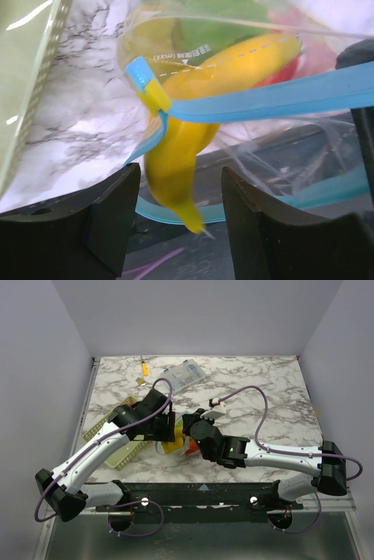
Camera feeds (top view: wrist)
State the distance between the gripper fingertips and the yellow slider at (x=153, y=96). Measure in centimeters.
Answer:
Approximately 5.3 centimeters.
